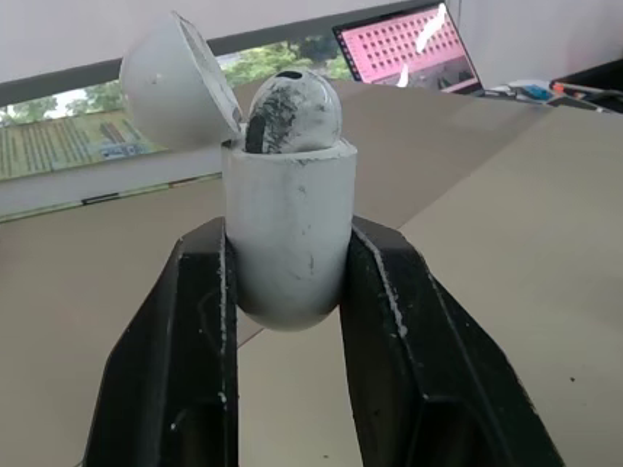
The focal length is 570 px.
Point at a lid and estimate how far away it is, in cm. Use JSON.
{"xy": [182, 102], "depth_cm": 7.8}
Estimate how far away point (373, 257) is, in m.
0.07
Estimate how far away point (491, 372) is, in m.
0.06
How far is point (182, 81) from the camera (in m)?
0.07
